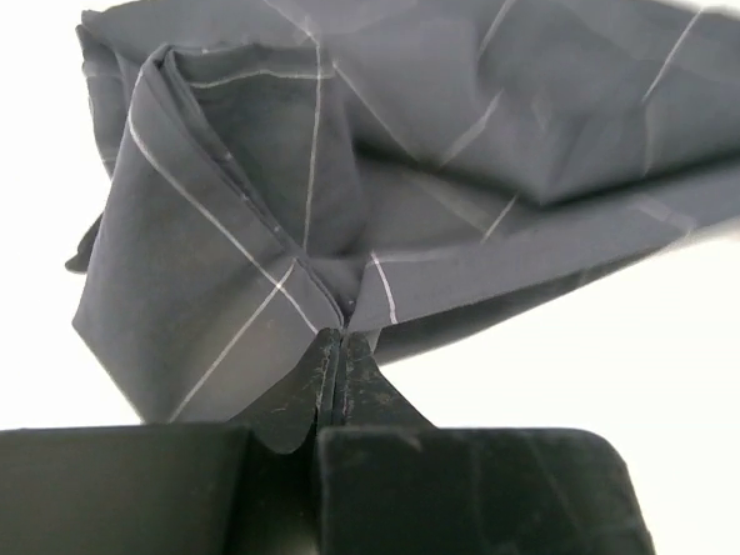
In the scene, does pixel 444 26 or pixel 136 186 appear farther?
pixel 444 26

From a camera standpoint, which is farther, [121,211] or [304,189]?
[304,189]

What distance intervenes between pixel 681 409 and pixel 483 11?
22.1 centimetres

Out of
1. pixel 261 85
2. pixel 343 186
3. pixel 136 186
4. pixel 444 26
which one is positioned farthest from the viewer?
pixel 444 26

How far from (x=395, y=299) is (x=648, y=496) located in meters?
0.147

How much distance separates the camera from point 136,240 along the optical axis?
0.620 ft

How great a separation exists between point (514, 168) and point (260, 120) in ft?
0.399

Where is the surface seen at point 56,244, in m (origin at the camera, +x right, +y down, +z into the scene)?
(-0.167, -0.018, 0.256)

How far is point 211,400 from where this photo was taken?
0.634 ft

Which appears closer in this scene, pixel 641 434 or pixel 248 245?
pixel 248 245

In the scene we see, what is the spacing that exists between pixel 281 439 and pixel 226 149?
0.510ft

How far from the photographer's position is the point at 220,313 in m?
0.196

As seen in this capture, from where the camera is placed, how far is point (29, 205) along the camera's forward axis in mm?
262

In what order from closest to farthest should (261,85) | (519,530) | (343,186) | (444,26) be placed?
(519,530)
(261,85)
(343,186)
(444,26)

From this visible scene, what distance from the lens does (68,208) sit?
0.854 feet

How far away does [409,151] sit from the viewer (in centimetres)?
24.3

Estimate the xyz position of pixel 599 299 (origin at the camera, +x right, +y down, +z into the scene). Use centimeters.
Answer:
(11.0, 1.1, 23.6)

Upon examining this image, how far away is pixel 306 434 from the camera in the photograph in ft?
0.242

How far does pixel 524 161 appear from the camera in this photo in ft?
0.786

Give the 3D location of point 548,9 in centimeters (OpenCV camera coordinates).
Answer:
(9.5, -14.3, 26.3)

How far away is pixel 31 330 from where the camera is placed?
0.247m

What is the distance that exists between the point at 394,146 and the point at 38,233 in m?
0.195

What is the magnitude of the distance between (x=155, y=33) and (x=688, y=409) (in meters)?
0.323
